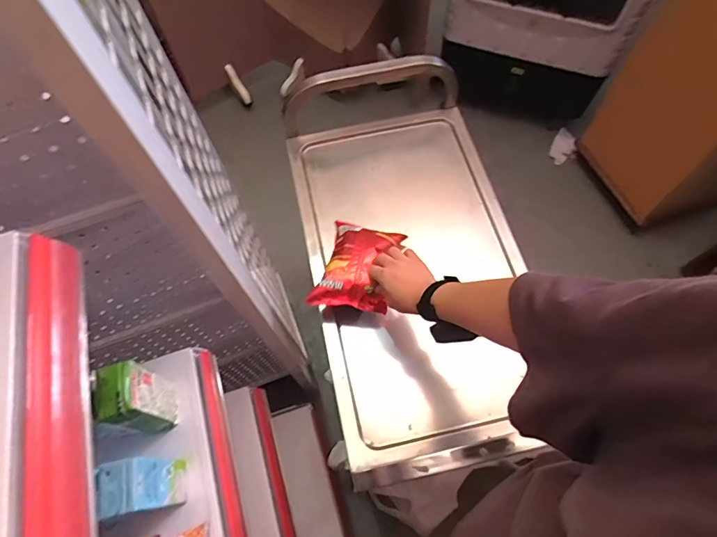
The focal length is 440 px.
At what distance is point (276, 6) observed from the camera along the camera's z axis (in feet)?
5.575

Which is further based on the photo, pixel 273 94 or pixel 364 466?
pixel 273 94

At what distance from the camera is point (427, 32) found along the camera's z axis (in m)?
1.688

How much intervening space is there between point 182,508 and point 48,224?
35.6 cm

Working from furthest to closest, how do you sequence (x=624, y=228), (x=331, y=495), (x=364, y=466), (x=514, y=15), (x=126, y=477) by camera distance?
1. (x=624, y=228)
2. (x=514, y=15)
3. (x=331, y=495)
4. (x=364, y=466)
5. (x=126, y=477)

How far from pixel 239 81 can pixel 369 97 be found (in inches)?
21.69

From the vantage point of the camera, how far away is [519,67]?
1604 millimetres

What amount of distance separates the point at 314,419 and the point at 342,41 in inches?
53.81

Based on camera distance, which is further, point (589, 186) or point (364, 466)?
point (589, 186)

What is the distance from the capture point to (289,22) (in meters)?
1.741

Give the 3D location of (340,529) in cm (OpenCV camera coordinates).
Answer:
(-4.6, 67.8, 112.9)

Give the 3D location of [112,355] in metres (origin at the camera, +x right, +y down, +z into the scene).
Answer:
(-0.434, 0.154, 0.767)

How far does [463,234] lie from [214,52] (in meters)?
1.682

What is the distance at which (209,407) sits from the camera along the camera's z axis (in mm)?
580

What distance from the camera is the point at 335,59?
177.3cm

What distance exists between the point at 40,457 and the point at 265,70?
1.902m

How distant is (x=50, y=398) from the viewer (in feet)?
0.881

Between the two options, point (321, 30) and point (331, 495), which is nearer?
point (331, 495)

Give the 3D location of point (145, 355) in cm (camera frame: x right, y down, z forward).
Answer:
(-38.9, 15.9, 79.7)

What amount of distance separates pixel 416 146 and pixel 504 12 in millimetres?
816

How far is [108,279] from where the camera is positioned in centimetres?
57.9

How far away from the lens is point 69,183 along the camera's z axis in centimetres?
42.1

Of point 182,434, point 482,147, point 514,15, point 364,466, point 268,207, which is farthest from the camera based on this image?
point 268,207
